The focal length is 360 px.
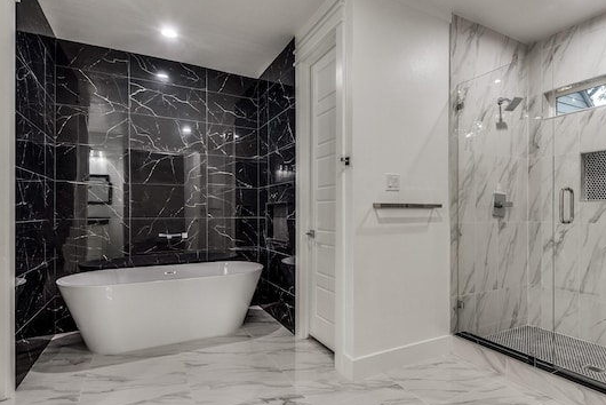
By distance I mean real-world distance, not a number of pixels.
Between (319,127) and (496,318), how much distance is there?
6.71ft

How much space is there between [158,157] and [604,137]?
3.76 meters

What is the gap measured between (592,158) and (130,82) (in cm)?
397

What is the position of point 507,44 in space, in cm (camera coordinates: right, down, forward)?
(172, -133, 294)

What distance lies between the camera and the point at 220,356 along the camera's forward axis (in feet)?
8.55

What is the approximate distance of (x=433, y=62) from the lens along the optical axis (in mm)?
2562

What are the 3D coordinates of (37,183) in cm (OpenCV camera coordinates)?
(-185, -13, 264)

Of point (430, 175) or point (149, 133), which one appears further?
point (149, 133)

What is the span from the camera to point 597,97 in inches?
102

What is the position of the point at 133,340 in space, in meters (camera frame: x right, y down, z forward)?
(-1.25, 1.03, 2.71)

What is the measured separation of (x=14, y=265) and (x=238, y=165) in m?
2.20

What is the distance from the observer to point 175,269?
138 inches

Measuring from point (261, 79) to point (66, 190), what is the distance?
214 cm

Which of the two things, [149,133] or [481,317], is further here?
[149,133]

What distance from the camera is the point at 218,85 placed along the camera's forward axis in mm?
3899

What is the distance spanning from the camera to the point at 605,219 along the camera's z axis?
2.41 metres

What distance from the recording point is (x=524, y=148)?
2.81 m

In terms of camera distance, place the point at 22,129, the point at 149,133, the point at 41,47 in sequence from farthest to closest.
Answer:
the point at 149,133
the point at 41,47
the point at 22,129

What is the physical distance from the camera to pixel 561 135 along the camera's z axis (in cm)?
269

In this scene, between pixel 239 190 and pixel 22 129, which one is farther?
pixel 239 190

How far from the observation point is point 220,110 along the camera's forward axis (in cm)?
390

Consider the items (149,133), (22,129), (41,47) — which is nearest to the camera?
(22,129)

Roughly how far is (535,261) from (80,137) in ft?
13.4
